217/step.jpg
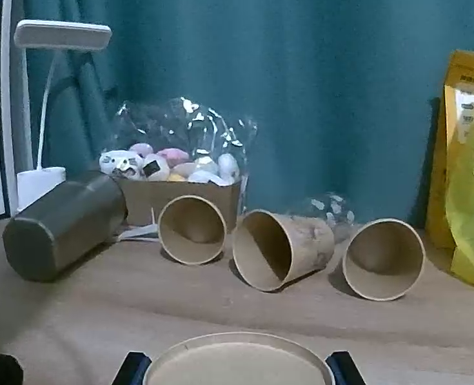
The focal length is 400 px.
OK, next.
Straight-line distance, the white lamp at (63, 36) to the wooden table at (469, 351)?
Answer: Approximately 61.9 cm
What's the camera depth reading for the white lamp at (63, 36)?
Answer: Approximately 52.2 cm
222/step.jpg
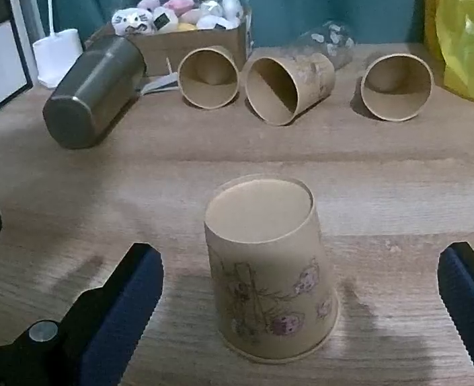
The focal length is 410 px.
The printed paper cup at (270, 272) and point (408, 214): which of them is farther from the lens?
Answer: Point (408, 214)
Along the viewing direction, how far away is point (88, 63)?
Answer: Approximately 45.2 cm
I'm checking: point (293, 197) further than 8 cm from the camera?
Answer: Yes
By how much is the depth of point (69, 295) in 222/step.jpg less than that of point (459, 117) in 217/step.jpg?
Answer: 17.6 cm
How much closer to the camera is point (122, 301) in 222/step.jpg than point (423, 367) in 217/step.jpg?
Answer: 12.5 cm
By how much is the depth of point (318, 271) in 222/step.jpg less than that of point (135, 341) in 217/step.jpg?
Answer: 6.6 cm
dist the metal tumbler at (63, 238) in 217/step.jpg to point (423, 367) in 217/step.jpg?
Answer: Approximately 32.7 cm
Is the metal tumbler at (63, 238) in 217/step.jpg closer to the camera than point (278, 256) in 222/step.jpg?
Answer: No
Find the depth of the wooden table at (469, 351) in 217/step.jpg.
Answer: Approximately 23.3 cm
